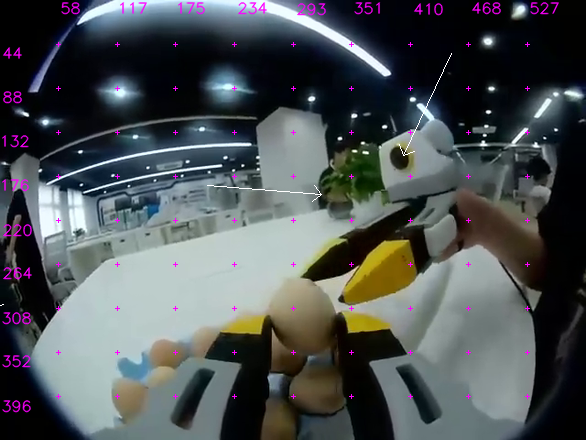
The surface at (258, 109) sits 12 feet from the camera.
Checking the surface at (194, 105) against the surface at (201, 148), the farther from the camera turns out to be the surface at (201, 148).
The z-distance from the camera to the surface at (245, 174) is 17 feet.
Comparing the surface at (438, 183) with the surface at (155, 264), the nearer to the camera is the surface at (438, 183).
